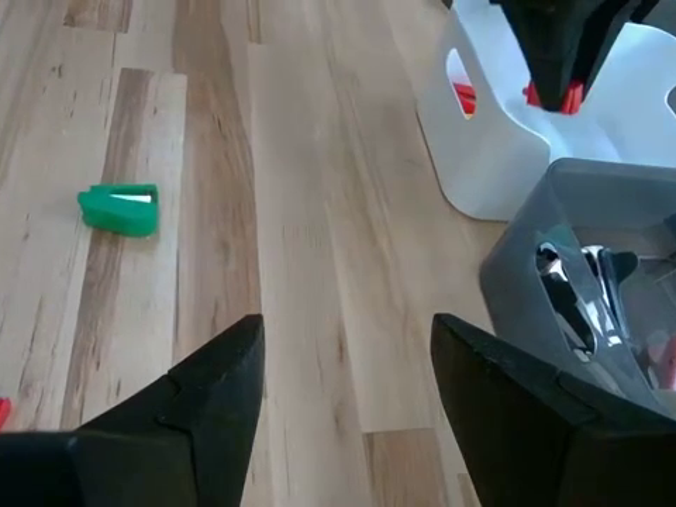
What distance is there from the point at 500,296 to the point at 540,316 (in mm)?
35

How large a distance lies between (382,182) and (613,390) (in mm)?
178

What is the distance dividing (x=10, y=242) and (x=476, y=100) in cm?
26.4

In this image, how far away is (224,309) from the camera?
22.9cm

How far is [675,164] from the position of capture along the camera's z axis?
0.353 m

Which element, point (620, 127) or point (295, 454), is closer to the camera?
point (295, 454)

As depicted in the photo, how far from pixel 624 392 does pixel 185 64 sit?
0.324 meters

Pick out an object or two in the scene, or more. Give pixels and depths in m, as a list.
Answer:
- small green stapler (120, 209): 0.226 m
- grey bin (597, 304): 0.196 m

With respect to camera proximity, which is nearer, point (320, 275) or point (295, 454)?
point (295, 454)

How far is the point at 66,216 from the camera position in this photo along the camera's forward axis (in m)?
0.232

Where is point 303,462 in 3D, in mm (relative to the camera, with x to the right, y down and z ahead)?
(-16, 93, 200)

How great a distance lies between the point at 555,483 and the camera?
63 millimetres

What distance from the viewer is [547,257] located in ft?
0.736

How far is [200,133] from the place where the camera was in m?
0.290

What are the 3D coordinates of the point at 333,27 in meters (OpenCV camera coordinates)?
(-0.005, -0.197, 0.396)

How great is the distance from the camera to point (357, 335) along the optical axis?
0.241m

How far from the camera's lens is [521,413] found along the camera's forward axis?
0.070 meters
